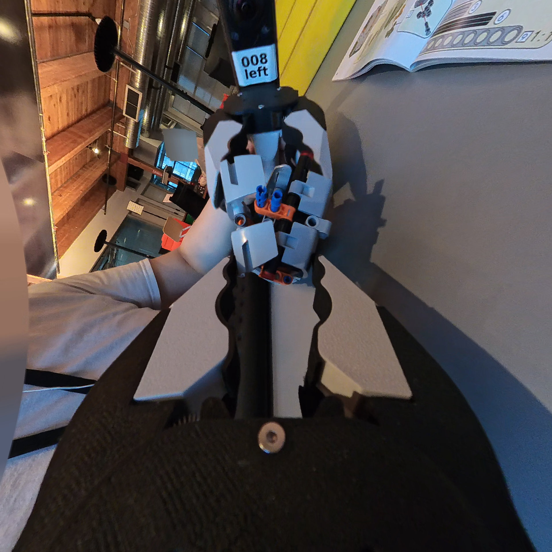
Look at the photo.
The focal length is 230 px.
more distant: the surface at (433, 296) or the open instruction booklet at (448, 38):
The open instruction booklet at (448, 38)
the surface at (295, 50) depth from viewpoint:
36.7 cm
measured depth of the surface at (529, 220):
8.9 cm
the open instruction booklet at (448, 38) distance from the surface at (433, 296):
16.1 cm
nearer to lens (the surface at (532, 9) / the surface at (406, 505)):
The surface at (406, 505)
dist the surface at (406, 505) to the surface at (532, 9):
20.2 cm
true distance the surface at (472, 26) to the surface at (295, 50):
33.1 cm
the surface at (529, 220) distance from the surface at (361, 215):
9.6 cm
